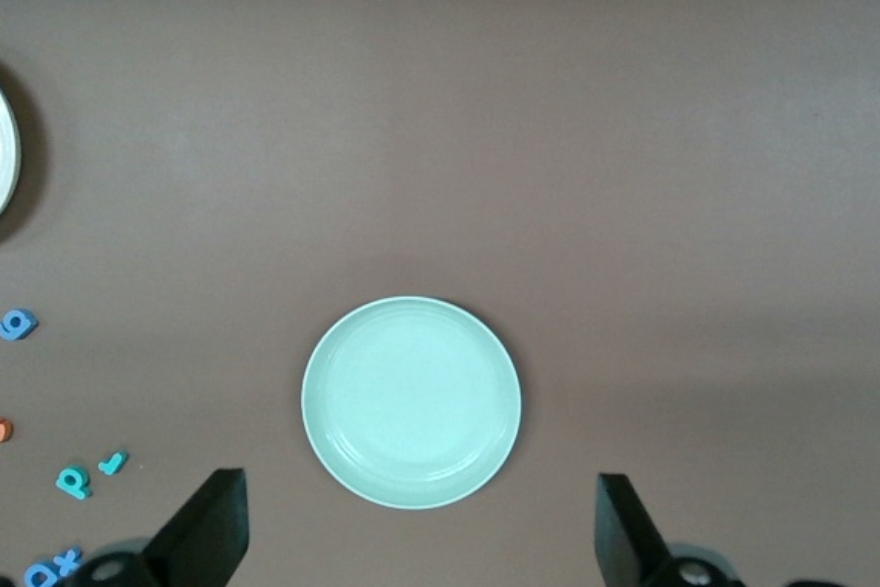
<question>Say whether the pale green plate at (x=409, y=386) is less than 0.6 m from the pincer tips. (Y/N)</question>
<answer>Y.</answer>
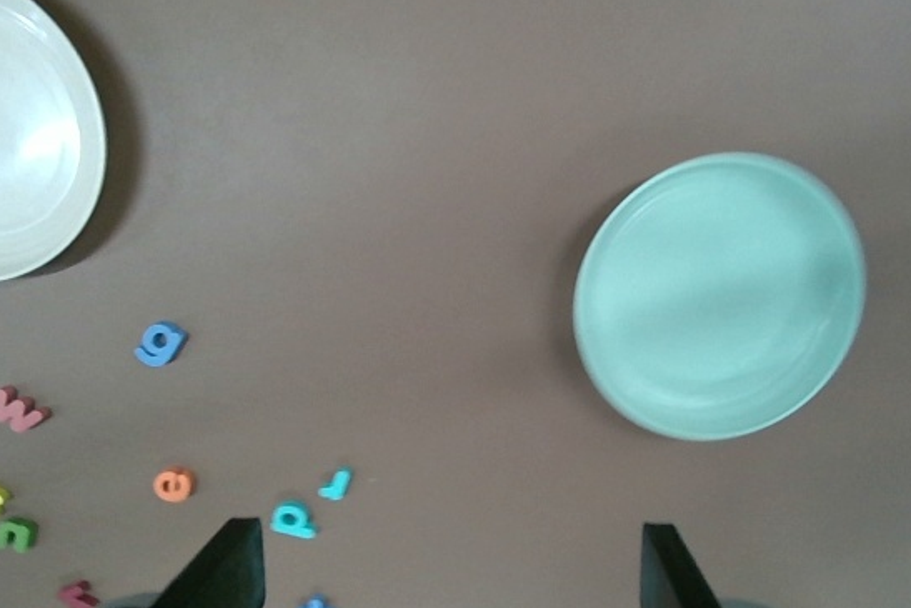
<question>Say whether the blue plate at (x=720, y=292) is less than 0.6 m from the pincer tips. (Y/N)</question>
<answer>Y.</answer>
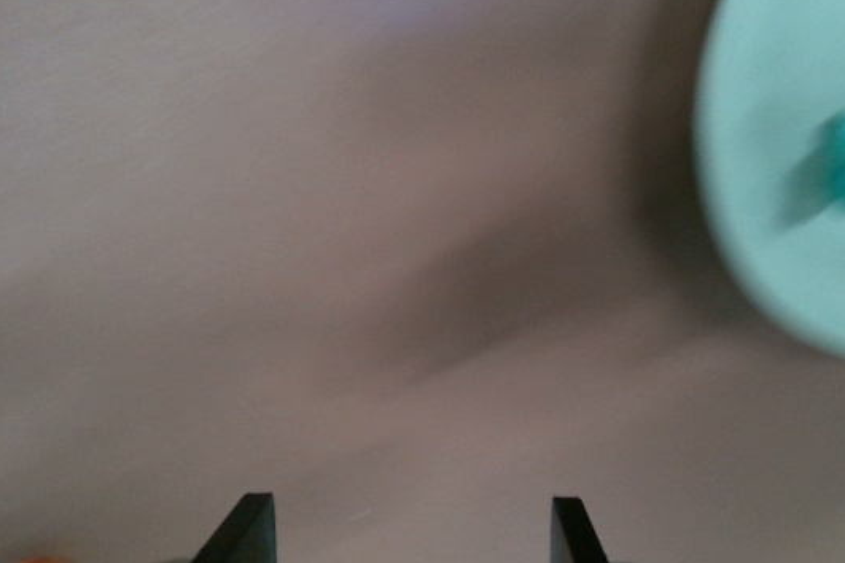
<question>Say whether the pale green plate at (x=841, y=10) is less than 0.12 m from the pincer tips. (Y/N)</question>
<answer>N.</answer>
